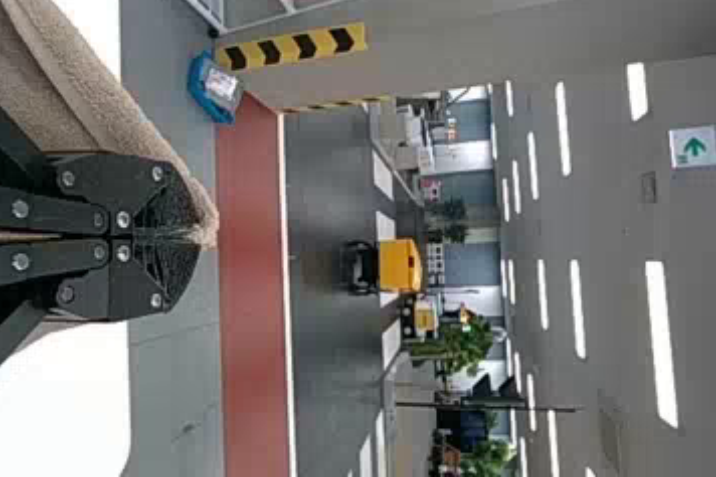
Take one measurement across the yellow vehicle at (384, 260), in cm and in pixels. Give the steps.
Actual span: about 51.2 cm
Opposite edges: (384, 242), (384, 290)
Apparent span = 290 - 242 = 48 px
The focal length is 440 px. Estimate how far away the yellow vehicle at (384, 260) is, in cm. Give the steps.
Distance from the camera = focal length * actual span / apparent span = 440 * 51.2 / 48 = 469.3 cm
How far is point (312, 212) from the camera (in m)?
3.733
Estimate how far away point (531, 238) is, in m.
8.755
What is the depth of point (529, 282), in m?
9.210
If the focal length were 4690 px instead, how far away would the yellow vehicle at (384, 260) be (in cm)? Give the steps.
Distance from the camera = focal length * actual span / apparent span = 4690 * 51.2 / 48 = 5002.7 cm
